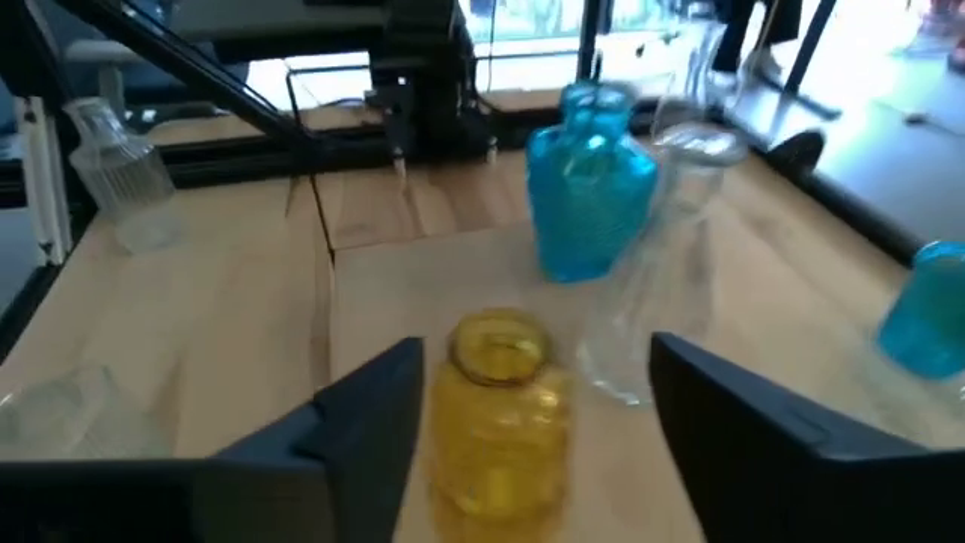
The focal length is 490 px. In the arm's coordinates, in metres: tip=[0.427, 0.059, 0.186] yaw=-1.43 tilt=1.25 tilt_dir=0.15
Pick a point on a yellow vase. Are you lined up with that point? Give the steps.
Yellow vase: at (505, 400)
Where the gripper would land if it went straight down: below the image
Error right in the image ≈ -0.006 m
Error up in the image ≈ 0.026 m
Image right, in the arm's axes = (cos(yaw), sin(yaw)) = (cos(-1.43), sin(-1.43)) = (0.140, -0.990)
Image up, in the arm's axes = (-sin(yaw), cos(yaw)) = (0.990, 0.140)
Move = error right × image right + error up × image up = -0.006 × (0.140, -0.990) + 0.026 × (0.990, 0.140) = (0.025, 0.010) m
Goal = tip + move = (0.427, 0.059) + (0.025, 0.010) = (0.452, 0.069) m
Distance to move = √(0.025² + 0.010²) = 0.027 m
Lined up (within 0.02 m)? 0.027 ≥ 0.02, so no
